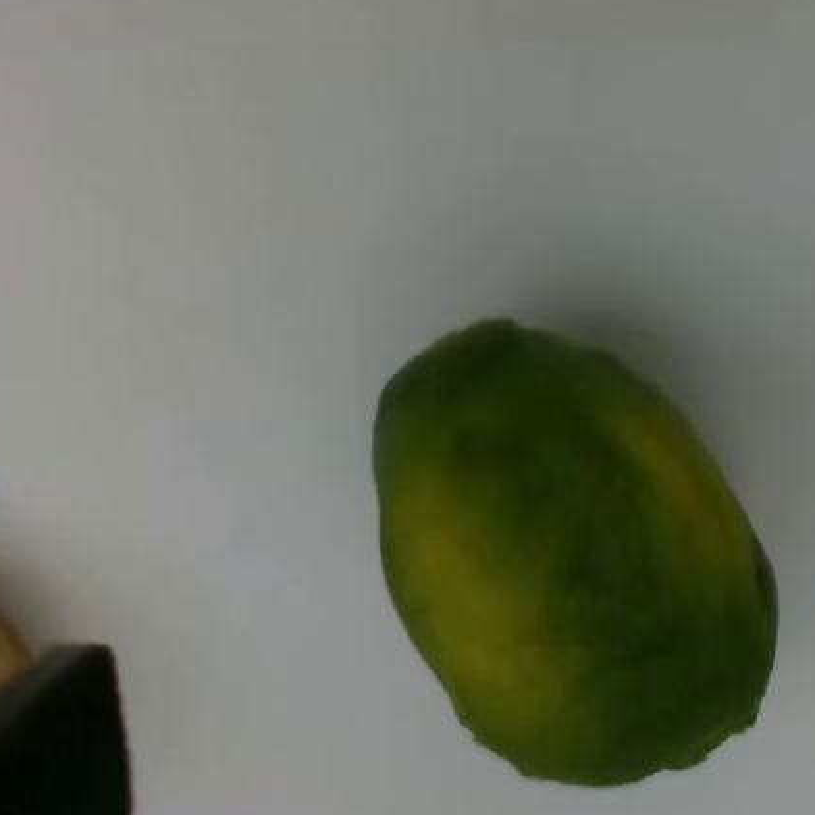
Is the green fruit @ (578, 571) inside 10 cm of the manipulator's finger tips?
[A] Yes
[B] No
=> [A]
